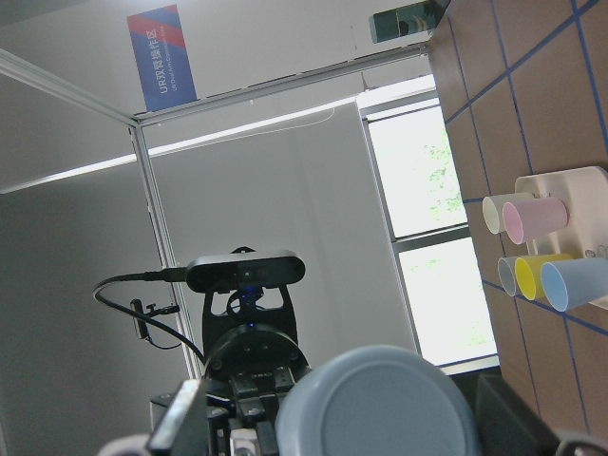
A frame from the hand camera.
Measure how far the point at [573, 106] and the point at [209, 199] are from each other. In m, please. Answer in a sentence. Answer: Taking depth into account, the point at [573, 106] and the point at [209, 199] are 2.22 metres apart.
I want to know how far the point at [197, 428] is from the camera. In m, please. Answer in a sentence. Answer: The camera's distance to the point at [197, 428] comes out to 0.13 metres.
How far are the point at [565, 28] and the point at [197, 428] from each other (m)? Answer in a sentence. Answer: The segment joining the point at [565, 28] and the point at [197, 428] has a length of 0.72 metres.
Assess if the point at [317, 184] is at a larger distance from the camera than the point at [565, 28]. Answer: Yes.
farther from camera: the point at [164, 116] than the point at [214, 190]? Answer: No.
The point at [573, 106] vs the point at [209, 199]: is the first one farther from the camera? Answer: No.
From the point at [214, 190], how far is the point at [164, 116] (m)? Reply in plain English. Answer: Straight-line distance, the point at [214, 190] to the point at [164, 116]: 1.25 metres.
